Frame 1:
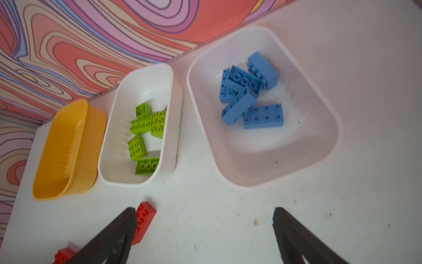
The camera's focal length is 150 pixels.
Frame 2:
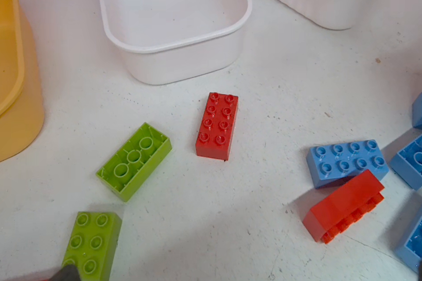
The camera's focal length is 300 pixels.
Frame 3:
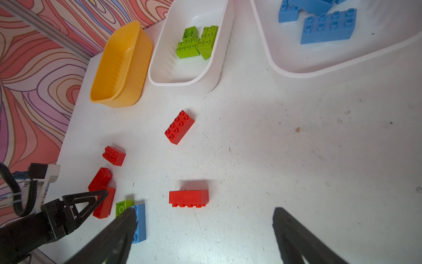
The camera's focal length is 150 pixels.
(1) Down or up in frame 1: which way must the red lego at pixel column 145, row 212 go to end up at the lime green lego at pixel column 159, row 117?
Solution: up
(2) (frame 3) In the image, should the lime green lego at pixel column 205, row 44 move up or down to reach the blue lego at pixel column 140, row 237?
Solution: down
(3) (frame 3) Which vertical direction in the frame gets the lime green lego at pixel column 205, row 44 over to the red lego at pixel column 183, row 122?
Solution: down
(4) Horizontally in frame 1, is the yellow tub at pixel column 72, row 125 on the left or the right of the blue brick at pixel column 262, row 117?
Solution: left
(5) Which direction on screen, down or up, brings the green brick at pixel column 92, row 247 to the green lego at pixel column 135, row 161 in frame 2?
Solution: up
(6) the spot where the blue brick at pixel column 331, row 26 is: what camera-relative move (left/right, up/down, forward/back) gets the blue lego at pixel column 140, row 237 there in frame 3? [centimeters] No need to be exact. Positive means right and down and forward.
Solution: 31, -34, -7
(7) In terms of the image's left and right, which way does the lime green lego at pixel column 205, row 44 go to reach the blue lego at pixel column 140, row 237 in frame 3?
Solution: left
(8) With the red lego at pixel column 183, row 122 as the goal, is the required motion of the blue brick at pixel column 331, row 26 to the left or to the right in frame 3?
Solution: left
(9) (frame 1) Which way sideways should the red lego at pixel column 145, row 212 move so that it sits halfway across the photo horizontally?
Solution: right
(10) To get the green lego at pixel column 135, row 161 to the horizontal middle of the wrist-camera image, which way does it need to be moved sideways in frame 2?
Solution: right
